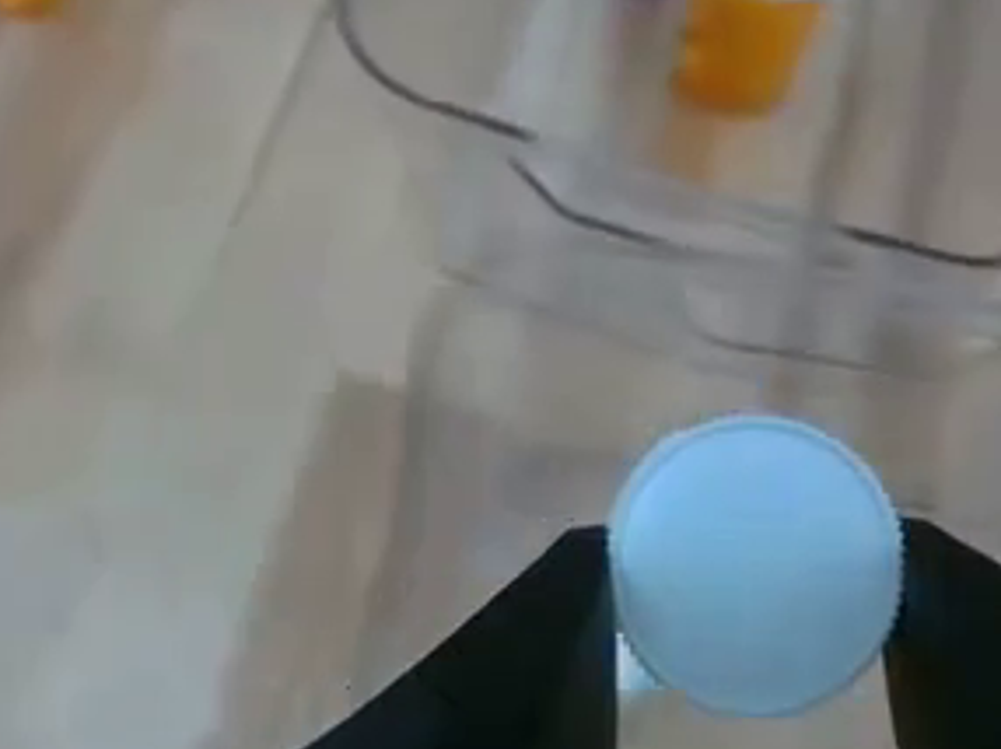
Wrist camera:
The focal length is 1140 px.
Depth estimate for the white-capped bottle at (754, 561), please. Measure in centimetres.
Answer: 9.7 centimetres
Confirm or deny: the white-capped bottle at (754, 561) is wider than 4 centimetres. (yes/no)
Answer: no
